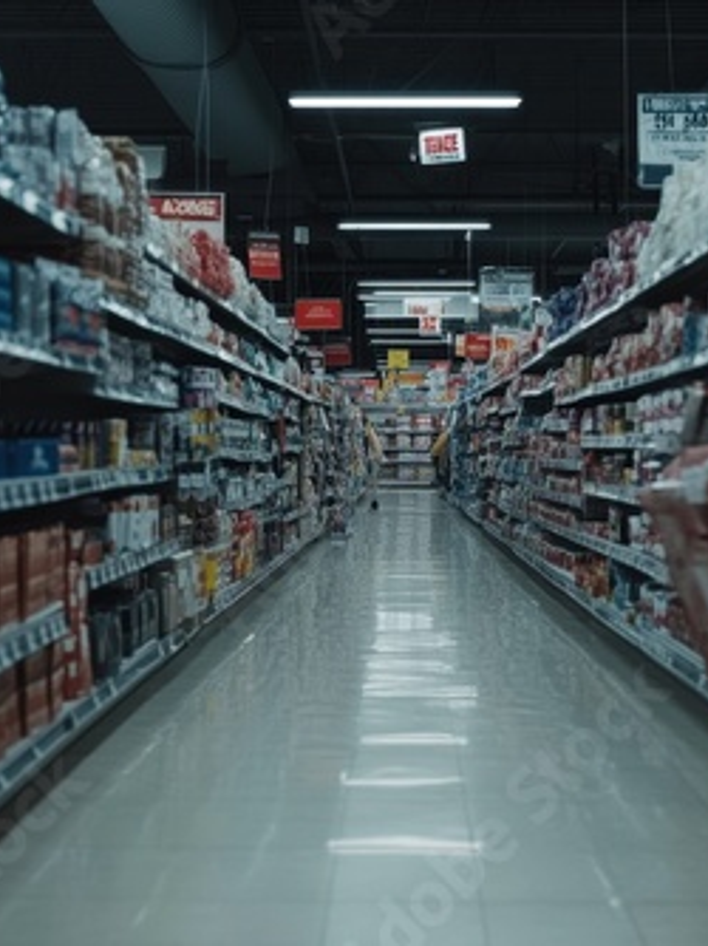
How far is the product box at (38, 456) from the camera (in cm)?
339.1
